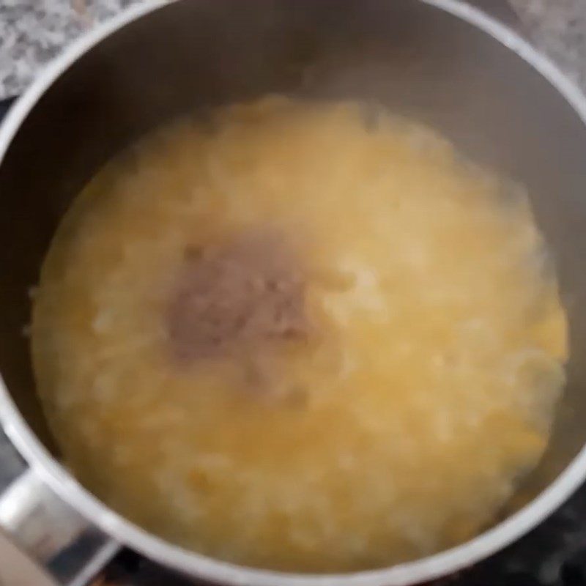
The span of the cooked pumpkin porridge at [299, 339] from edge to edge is 16 centimeters.
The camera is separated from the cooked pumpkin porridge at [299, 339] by 39 centimeters.
